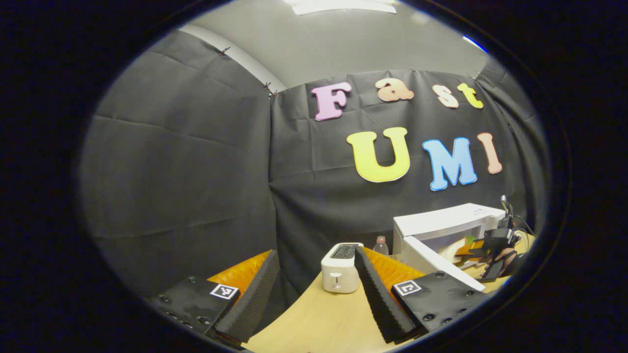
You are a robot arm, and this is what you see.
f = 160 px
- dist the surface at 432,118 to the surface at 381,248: 0.902 m.
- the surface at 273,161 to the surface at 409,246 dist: 0.877 m.
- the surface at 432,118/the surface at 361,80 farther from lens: The surface at 361,80.
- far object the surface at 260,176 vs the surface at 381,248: The surface at 260,176.
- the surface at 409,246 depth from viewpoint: 0.338 m.
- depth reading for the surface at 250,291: 0.066 m.
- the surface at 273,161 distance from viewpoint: 0.964 m.
